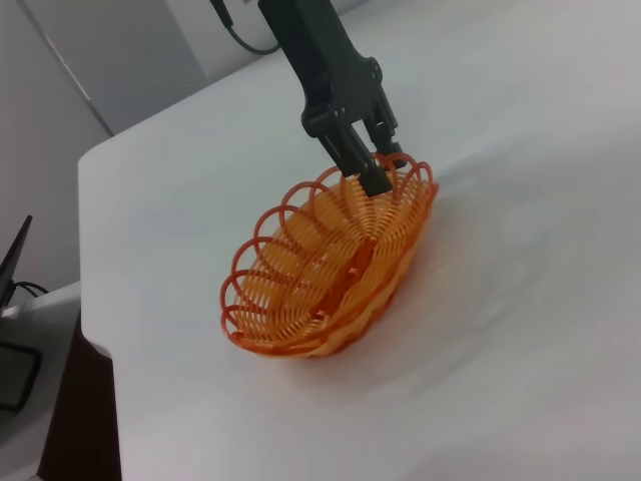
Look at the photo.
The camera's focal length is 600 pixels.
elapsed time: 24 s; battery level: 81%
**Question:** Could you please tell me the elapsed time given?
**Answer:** 24 s

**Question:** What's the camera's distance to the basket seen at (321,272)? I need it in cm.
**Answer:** approx. 41.6 cm

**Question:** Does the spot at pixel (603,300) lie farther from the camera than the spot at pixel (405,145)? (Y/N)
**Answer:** N

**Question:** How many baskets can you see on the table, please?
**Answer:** There is one basket on the table.

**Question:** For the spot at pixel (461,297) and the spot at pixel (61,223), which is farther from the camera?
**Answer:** the spot at pixel (61,223)

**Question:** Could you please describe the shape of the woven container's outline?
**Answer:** Oval

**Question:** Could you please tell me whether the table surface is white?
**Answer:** Yes, it is.

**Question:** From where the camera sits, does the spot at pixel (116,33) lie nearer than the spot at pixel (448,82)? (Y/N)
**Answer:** N

